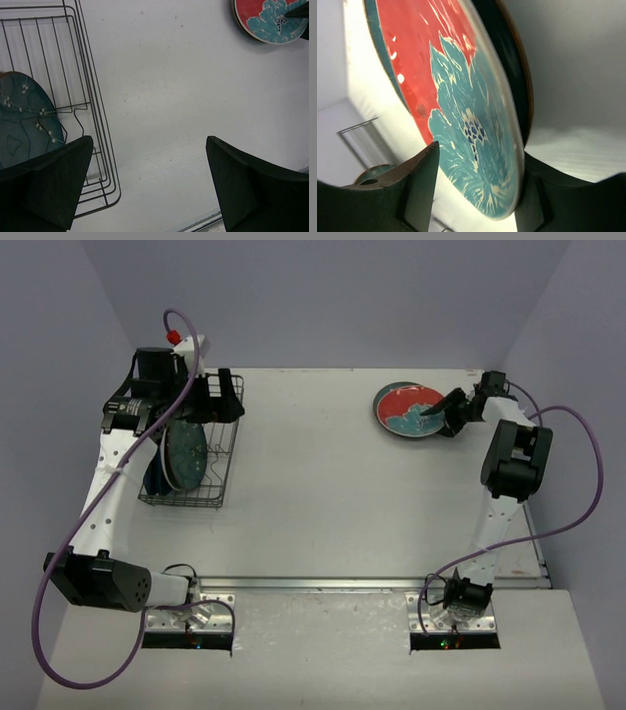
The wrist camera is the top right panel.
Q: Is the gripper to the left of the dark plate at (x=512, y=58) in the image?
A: yes
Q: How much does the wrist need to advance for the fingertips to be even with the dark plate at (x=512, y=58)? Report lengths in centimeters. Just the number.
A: 0.7
